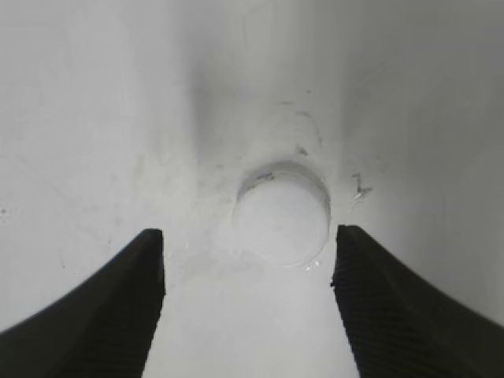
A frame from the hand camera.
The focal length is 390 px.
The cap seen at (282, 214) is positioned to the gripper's right.
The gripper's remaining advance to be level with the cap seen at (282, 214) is 32 mm.
